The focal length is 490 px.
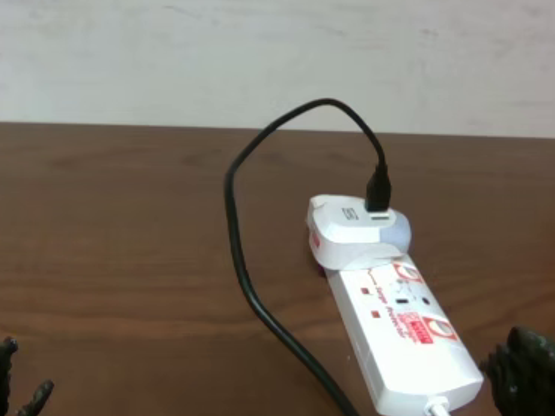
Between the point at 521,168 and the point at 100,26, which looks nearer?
the point at 100,26

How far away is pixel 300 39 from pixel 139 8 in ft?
0.615

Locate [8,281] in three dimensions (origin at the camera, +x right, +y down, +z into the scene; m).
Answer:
(-0.197, 0.054, 0.344)

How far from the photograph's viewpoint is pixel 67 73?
55.3 cm

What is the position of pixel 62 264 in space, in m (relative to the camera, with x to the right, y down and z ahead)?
(-0.165, 0.043, 0.365)

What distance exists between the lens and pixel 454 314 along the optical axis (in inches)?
14.54

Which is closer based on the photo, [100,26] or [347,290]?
[347,290]

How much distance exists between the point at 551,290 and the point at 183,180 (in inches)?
13.38

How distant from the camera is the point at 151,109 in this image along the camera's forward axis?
23.34 inches

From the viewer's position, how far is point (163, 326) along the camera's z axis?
32.4 centimetres

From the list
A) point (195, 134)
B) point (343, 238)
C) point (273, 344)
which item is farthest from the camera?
point (195, 134)

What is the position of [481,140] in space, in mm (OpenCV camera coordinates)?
(268, -89, 663)

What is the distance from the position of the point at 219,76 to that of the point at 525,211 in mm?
365

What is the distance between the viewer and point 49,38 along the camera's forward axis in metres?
0.530

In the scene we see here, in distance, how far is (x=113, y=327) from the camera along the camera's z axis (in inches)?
12.52

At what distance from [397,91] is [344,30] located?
0.352 ft

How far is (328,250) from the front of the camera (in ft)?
1.152

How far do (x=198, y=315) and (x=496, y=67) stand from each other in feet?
1.667

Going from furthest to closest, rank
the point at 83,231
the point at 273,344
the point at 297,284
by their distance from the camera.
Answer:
the point at 83,231 → the point at 297,284 → the point at 273,344

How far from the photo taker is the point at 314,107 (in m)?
0.622

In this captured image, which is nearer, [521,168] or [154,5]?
[154,5]

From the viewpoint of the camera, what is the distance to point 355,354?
32.3cm

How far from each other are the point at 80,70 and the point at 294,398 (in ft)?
1.477
